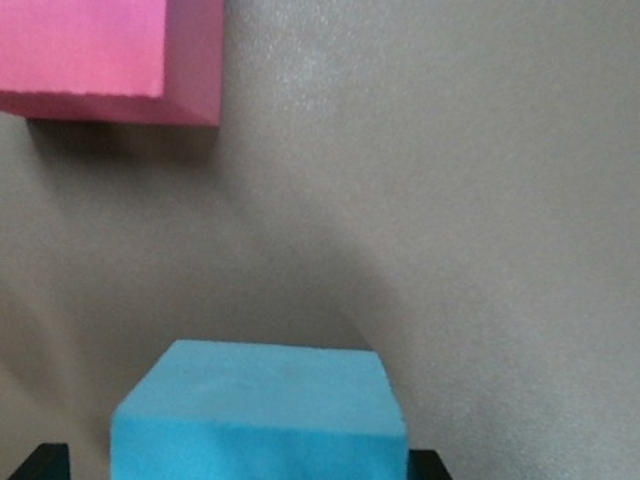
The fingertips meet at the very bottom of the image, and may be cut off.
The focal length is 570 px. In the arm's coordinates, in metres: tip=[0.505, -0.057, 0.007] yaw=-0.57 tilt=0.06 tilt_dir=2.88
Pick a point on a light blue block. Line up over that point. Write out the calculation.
Light blue block: pixel (257, 477)
Going straight down, the gripper lands at: (239, 478)
Gap right in the image ≈ 0.009 m
Gap up in the image ≈ 0.023 m
Image right, in the arm's axes = (cos(yaw), sin(yaw)) = (cos(-0.57), sin(-0.57)) = (0.842, -0.540)
Image up, in the arm's axes = (-sin(yaw), cos(yaw)) = (0.540, 0.842)
Move = gap right × image right + gap up × image up = 0.009 × (0.842, -0.540) + 0.023 × (0.540, 0.842) = (0.020, 0.015) m
New position = tip + move = (0.505, -0.057) + (0.020, 0.015) = (0.525, -0.042) m
Distance to move = √(0.020² + 0.015²) = 0.025 m
Lined up already (within 0.02 m)? 0.025 ≥ 0.02, so no
